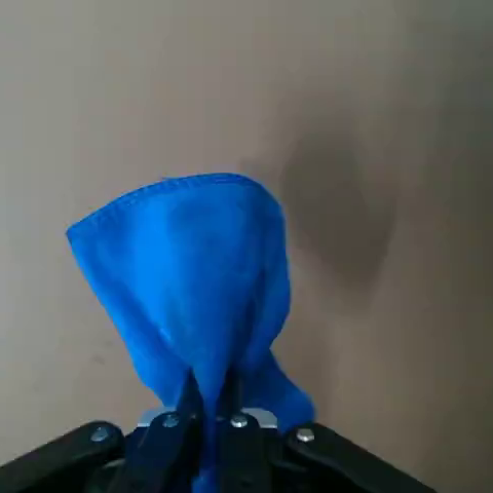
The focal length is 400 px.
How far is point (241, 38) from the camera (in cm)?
29.4
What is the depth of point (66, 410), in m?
0.32
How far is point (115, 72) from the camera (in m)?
0.28
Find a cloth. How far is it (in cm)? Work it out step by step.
Location: (182, 259)
Endpoints: (168, 180), (201, 393)
Size in pixels = √((201 - 168)² + (393 - 180)²) = 216 px
True size ≈ 8.4 cm
Distance from the camera = focal length · true size / size in pixels = 400 · 8.4 / 216 = 15.6 cm
